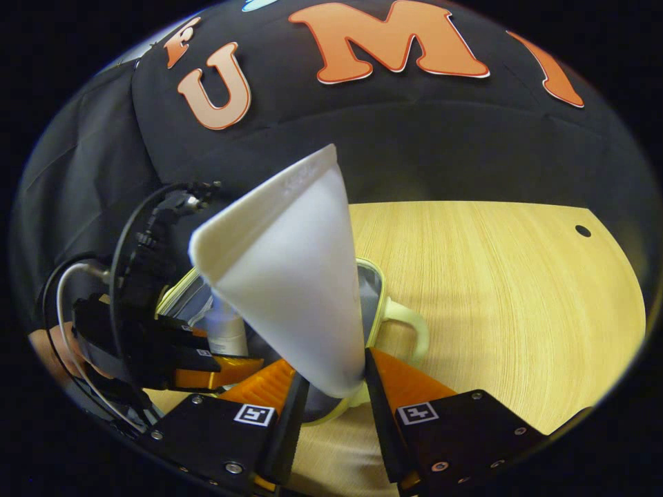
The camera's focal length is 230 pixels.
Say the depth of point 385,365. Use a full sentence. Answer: From where the picture was taken, point 385,365 is about 11.2 centimeters away.
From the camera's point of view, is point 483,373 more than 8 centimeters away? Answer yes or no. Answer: yes
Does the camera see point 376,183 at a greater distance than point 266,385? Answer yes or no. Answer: yes
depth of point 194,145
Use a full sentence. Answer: The range from the camera to point 194,145 is 53.7 centimeters.
